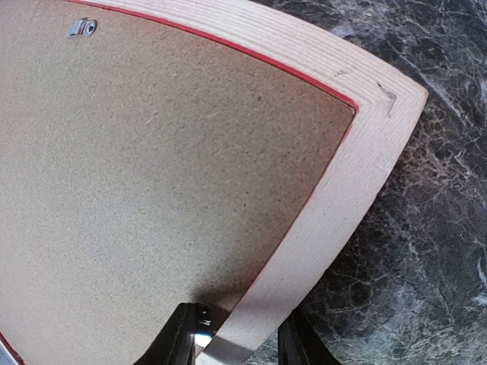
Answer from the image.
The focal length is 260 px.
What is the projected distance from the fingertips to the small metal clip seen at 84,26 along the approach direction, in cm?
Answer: Close to 5.7 centimeters.
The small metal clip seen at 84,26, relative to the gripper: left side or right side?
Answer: For the small metal clip seen at 84,26, it's left.
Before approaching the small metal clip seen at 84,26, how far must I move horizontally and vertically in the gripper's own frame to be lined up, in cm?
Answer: To line the gripper up with the small metal clip seen at 84,26 in its own frame, it should move 7.5 centimeters to the left and 11.4 centimeters up.
